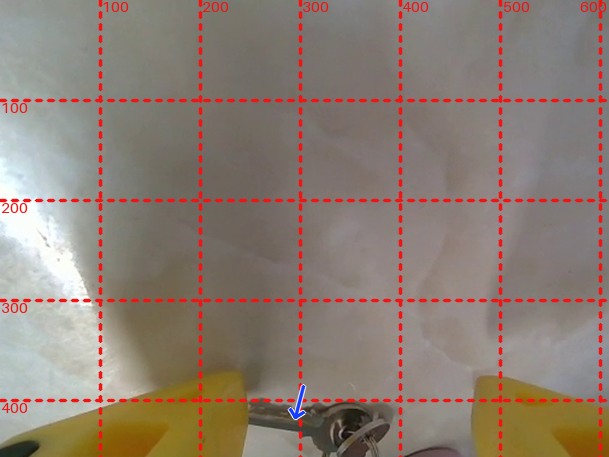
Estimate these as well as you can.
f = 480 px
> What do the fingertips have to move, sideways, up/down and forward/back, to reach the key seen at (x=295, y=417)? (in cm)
1.5 centimeters left, 1.3 centimeters down and 0.7 centimeters forward in the hand's frame.
